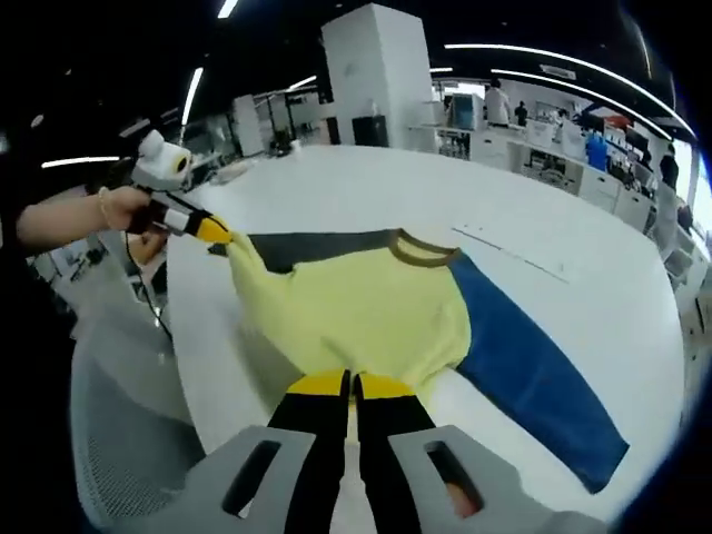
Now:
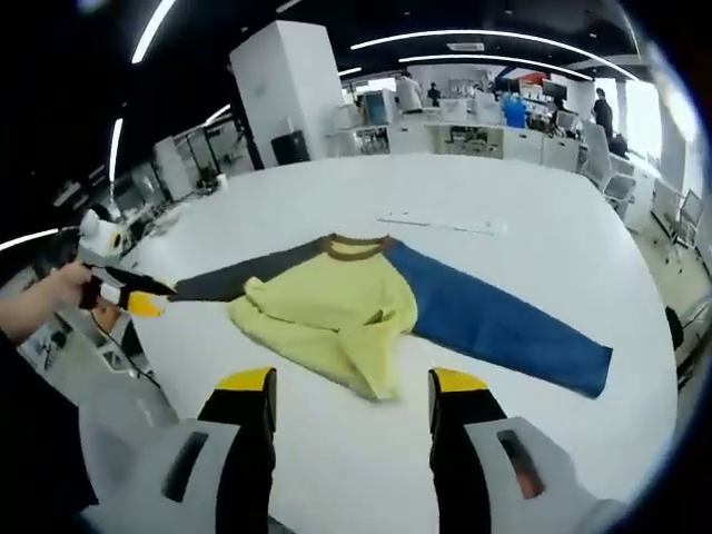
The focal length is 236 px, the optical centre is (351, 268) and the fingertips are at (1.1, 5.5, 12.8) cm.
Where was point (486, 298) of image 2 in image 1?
[540, 352]
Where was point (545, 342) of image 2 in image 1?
[580, 422]
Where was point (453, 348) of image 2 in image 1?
[493, 401]
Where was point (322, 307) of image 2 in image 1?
[371, 310]
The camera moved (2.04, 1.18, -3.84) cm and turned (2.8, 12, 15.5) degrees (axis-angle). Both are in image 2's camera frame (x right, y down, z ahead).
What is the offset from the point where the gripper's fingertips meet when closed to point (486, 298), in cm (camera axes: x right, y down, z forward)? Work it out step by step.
Match in image 1: (540, 352)
Lens distortion: too large to triangulate
Estimated depth: about 30.5 cm
Right of the camera: about 19.9 cm
Down from the camera: about 4.5 cm
Offset = (right, down, depth) - fingertips = (19.9, 4.5, 30.5) - (1.1, 5.5, 12.8) = (18.8, -1.0, 17.7) cm
Is that point where the fingertips would close? no
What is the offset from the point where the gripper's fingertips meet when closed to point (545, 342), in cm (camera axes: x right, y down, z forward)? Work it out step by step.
Match in image 1: (580, 422)
Lens distortion: too large to triangulate
Estimated depth: about 22.0 cm
Right of the camera: about 25.5 cm
Down from the camera: about 9.7 cm
Offset = (right, down, depth) - fingertips = (25.5, 9.7, 22.0) - (1.1, 5.5, 12.8) = (24.4, 4.2, 9.2) cm
Is that point where the fingertips would close? no
